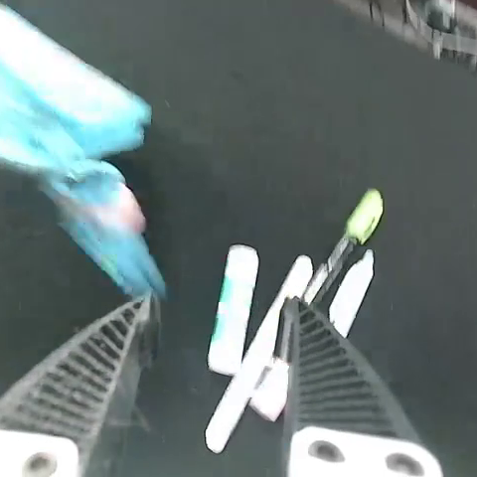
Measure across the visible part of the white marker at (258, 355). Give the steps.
Actual size ≈ 14.2 cm
Endpoints: (209, 448), (309, 260)
Size in the image = √((309 - 209)² + (448 - 260)²) = 213 px
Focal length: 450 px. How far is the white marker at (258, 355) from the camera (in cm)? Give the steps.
Depth = focal length × actual size / size in the image = 450 × 14.2 / 213 = 30.0 cm
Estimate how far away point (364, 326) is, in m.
0.313
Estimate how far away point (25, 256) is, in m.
0.302
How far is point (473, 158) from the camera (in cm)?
36.7
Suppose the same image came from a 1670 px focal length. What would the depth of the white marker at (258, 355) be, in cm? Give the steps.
Depth = focal length × actual size / size in the image = 1670 × 14.2 / 213 = 111.3 cm
